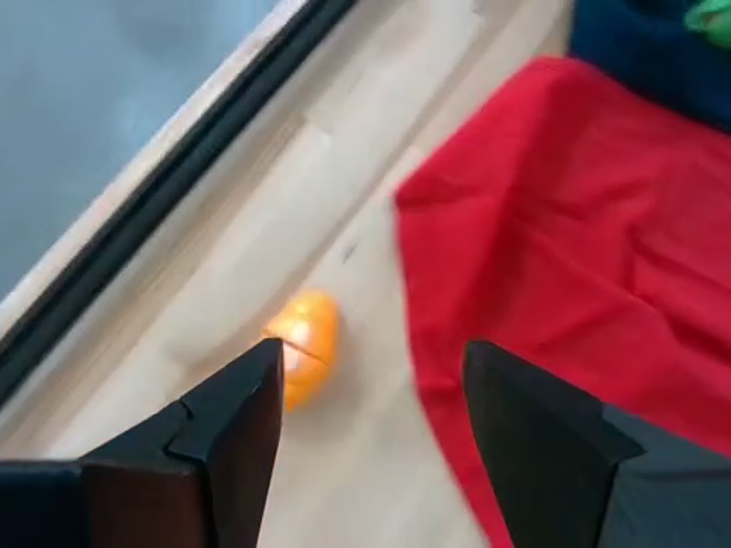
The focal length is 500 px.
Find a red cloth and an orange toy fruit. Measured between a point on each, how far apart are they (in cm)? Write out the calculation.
Red cloth: pixel (611, 241), depth ≈ 31.9 cm
Orange toy fruit: pixel (302, 324), depth ≈ 27.6 cm
Difference in the image plane ≈ 20.4 cm
Depth difference = 31.9 − 27.6 = 4.3 cm
Straight-line distance = √(difference in the image plane² + depth difference²) = √(20.4² + 4.3²) = 20.8 cm
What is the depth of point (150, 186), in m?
0.31
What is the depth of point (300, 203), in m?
0.33
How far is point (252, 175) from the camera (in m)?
0.33
